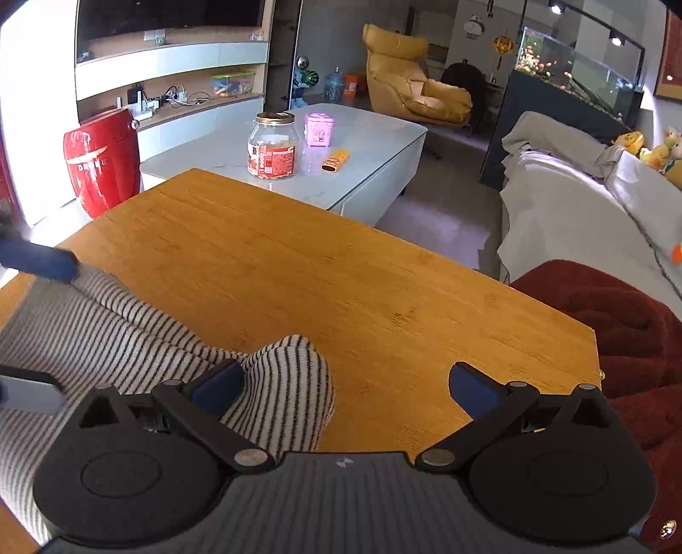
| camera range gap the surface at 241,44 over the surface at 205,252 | 1.56m |
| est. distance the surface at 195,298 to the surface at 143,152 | 2.03m |
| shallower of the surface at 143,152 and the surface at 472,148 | the surface at 143,152 |
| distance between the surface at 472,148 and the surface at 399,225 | 2.00m |
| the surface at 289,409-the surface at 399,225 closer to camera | the surface at 289,409 |
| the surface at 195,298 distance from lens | 0.24m |
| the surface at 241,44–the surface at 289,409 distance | 2.73m |
